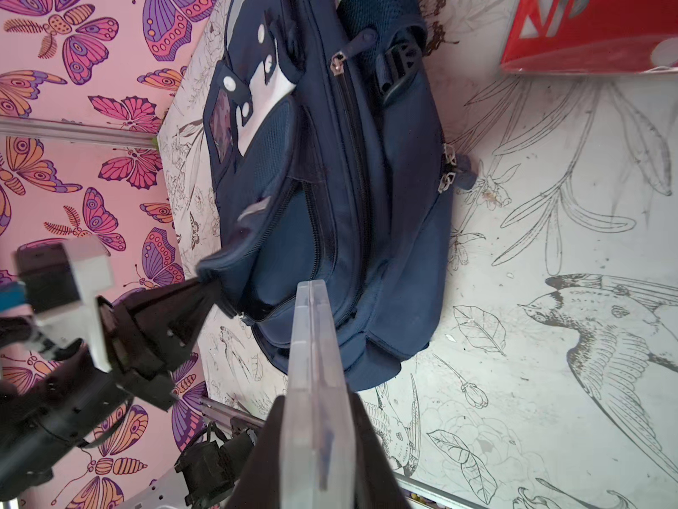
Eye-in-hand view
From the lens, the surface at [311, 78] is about 224 millimetres away.
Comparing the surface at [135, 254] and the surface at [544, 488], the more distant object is the surface at [135, 254].
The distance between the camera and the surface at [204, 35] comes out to 517 millimetres.
